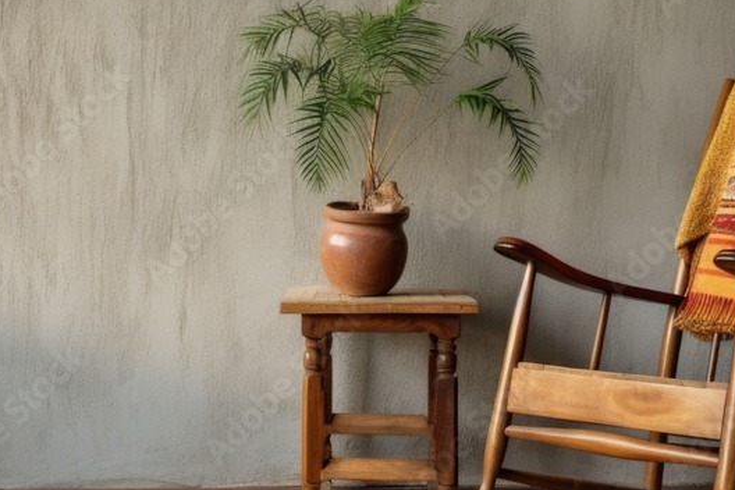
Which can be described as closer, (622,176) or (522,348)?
(522,348)

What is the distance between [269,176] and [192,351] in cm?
48

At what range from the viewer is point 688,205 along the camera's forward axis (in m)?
2.40

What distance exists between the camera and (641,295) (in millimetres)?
2317

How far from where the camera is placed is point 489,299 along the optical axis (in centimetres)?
265

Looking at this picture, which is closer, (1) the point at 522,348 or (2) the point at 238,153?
(1) the point at 522,348

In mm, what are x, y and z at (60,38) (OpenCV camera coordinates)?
(-762, -514, 2551)

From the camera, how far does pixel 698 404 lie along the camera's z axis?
1.90 meters

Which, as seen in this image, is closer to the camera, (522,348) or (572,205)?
(522,348)

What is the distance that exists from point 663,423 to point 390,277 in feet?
2.23

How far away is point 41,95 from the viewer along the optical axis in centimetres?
256

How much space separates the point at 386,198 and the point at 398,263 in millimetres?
153

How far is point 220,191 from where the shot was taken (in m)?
2.61

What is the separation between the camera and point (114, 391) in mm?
2632

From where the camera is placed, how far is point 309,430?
2283mm

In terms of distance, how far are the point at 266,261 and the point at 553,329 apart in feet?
2.46

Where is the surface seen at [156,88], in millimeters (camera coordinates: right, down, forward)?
(-528, -392, 2577)

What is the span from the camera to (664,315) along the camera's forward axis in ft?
8.80

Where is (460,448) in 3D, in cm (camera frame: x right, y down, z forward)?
(24, 52, 268)

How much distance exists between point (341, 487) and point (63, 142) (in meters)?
1.11

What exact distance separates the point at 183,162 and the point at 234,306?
387mm
